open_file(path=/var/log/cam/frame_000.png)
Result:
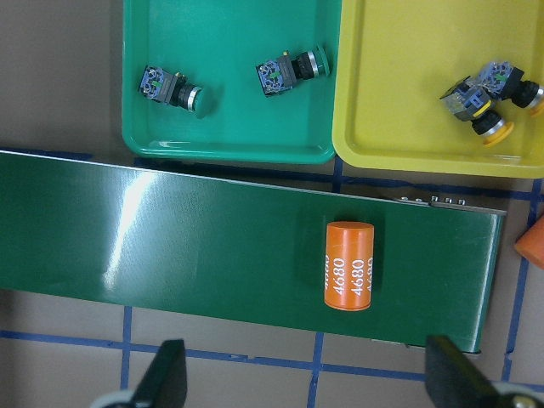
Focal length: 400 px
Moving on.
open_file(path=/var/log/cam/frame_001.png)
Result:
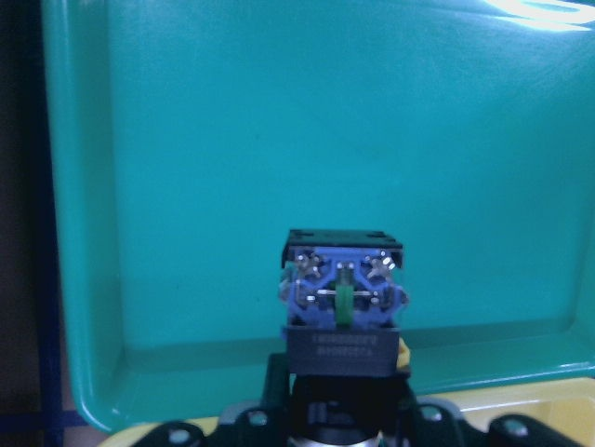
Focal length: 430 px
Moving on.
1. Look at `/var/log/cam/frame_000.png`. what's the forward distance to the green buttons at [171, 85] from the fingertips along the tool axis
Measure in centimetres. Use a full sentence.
Depth-wise, along the approach, the green buttons at [171, 85] lie in front of the fingers by 30.0cm.
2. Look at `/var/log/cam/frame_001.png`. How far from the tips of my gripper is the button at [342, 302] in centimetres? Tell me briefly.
Distance from the fingertips to the button at [342, 302]: 4.8cm.
